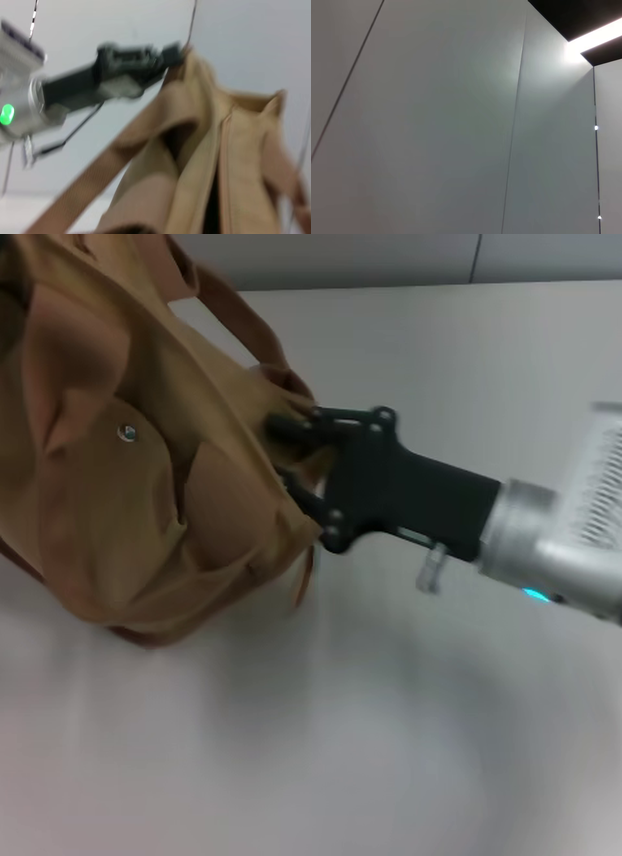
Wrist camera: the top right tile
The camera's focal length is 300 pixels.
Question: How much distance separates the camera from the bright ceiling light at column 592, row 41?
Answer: The camera is 88.6 in from the bright ceiling light at column 592, row 41.

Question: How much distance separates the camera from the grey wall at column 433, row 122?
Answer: The camera is 22.6 in from the grey wall at column 433, row 122.

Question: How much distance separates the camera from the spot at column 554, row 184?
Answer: The camera is 32.1 in from the spot at column 554, row 184.

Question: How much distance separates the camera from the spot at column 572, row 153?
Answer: The camera is 36.4 in from the spot at column 572, row 153.

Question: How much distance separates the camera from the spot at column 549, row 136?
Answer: The camera is 33.7 in from the spot at column 549, row 136.

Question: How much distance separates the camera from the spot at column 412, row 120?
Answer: The camera is 21.3 in from the spot at column 412, row 120.

